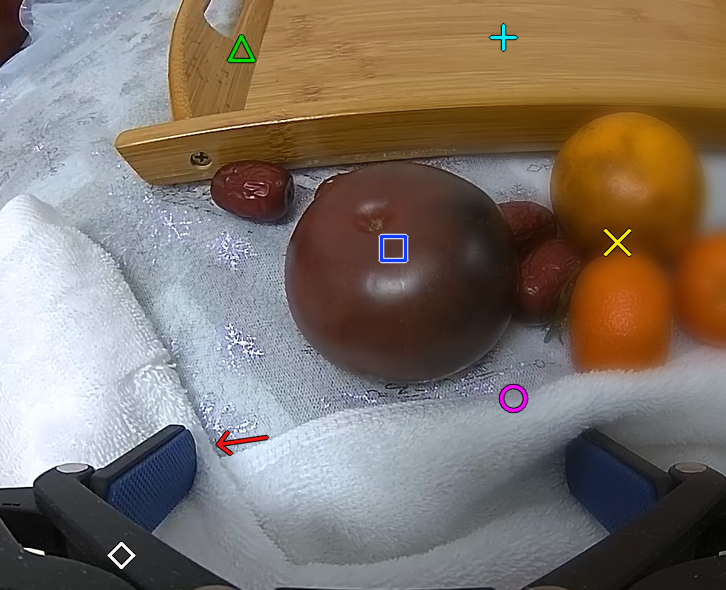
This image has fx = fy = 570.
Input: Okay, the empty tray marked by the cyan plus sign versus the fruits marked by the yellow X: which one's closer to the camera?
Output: The fruits
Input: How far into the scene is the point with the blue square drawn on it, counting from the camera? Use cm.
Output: About 13.9 cm
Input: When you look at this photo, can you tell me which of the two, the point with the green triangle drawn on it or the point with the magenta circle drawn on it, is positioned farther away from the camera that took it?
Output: The point with the green triangle drawn on it
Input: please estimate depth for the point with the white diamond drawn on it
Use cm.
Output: About 6.8 cm
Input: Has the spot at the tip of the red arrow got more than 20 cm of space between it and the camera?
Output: No
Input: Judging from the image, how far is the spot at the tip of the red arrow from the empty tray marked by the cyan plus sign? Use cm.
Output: About 23.0 cm
